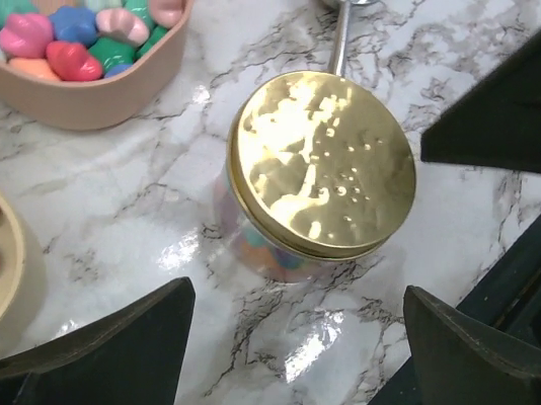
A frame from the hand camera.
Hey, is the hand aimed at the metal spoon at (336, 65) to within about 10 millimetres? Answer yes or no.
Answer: no
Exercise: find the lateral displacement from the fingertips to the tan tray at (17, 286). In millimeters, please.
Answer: left 94
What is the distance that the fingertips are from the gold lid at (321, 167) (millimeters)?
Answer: 54
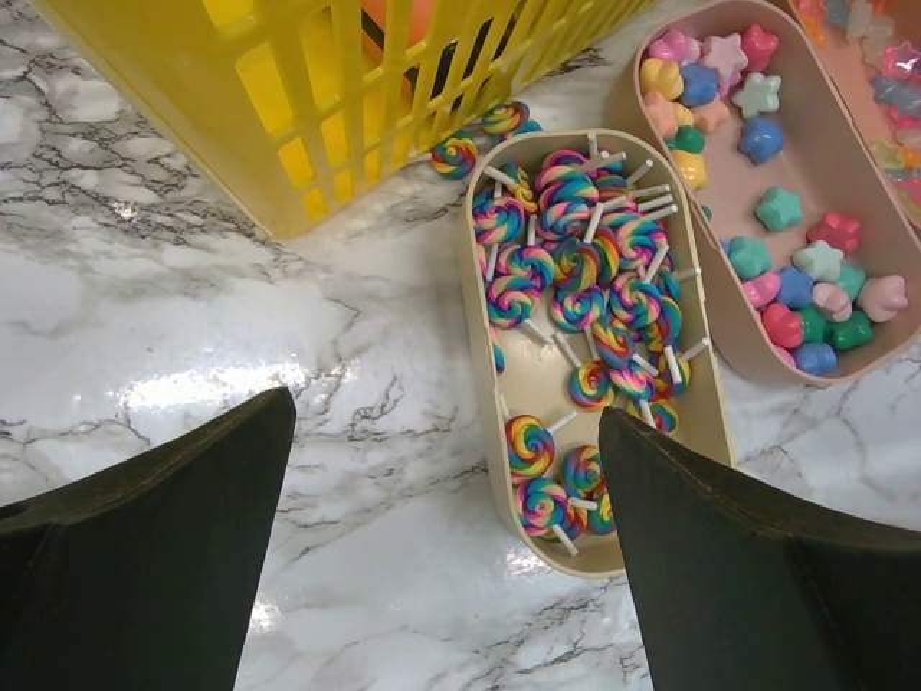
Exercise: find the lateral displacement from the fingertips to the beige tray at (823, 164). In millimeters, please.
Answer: right 195
